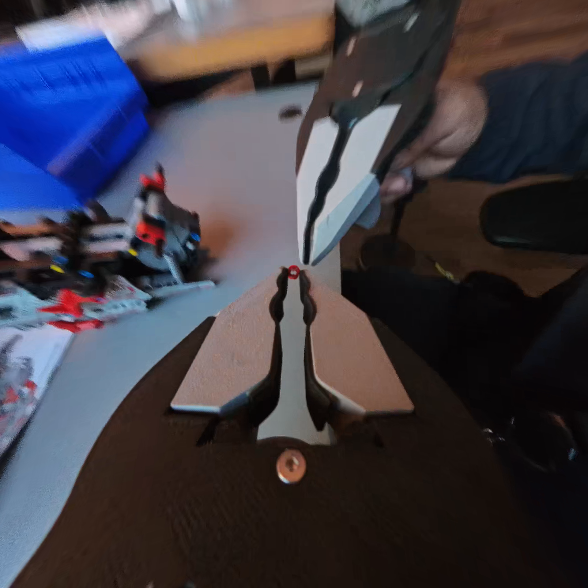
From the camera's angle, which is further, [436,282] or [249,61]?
[249,61]

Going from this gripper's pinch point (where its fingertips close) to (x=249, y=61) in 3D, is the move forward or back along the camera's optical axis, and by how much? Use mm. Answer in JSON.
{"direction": "forward", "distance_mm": 202}

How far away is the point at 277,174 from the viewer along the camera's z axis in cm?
28.1

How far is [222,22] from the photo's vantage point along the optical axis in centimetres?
36.1

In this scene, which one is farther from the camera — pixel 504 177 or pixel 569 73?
pixel 504 177

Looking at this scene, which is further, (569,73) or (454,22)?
(569,73)

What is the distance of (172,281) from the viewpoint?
198 mm

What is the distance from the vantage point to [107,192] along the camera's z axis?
0.32 m

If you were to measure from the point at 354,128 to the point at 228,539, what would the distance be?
0.19 m

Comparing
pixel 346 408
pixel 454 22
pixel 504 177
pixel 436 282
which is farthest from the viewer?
pixel 436 282

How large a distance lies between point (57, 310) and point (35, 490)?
11.7 cm

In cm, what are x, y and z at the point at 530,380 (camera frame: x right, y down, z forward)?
(14.1, 5.2, 14.7)

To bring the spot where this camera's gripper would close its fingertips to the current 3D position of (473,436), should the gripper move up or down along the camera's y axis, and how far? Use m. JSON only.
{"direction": "down", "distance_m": 0.049}

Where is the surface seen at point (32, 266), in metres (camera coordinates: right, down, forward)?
(-0.161, -0.017, 0.152)

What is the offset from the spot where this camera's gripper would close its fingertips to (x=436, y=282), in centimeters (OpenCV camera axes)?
(16.9, 0.1, 13.9)

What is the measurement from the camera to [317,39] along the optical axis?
1.086 feet

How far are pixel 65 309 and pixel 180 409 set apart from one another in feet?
0.54

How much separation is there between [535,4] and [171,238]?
3313 mm

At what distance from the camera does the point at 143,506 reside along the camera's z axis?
0.146 feet

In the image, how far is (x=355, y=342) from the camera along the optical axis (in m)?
0.08

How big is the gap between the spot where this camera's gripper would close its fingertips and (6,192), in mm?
397

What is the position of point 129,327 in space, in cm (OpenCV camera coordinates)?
(-14.2, 2.9, 21.3)

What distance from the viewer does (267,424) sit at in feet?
0.52

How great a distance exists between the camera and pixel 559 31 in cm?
162.7

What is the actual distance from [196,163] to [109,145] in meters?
0.11

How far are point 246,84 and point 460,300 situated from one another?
46.6cm

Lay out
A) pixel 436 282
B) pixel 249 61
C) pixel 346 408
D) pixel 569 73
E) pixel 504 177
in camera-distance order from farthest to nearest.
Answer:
pixel 249 61
pixel 436 282
pixel 504 177
pixel 569 73
pixel 346 408
